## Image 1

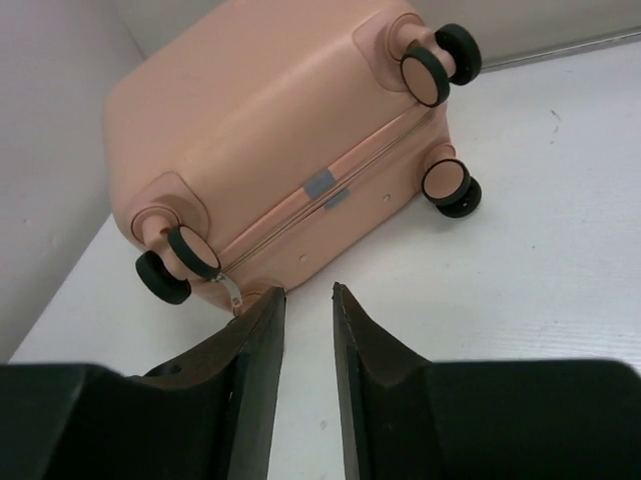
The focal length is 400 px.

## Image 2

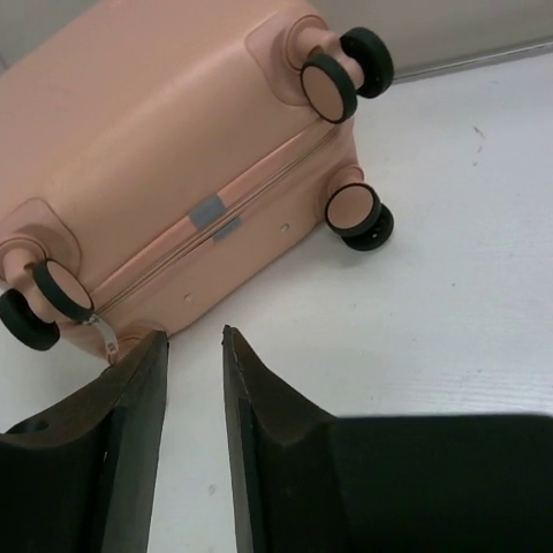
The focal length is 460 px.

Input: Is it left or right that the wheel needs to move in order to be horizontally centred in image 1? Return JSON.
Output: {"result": "left"}
